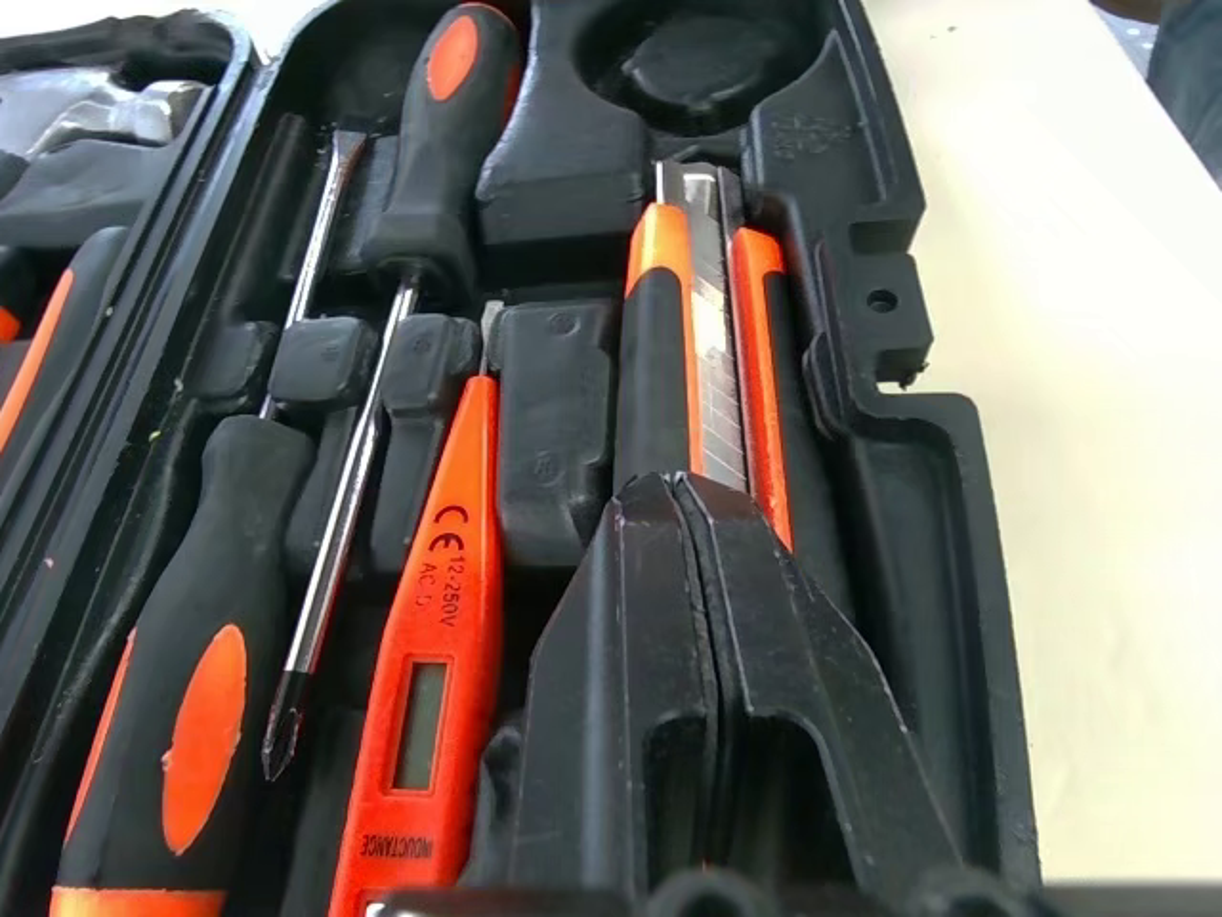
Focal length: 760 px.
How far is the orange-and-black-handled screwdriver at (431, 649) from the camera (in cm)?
11.6
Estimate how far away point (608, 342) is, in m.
0.133
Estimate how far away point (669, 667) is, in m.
0.059
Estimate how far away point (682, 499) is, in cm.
9.2
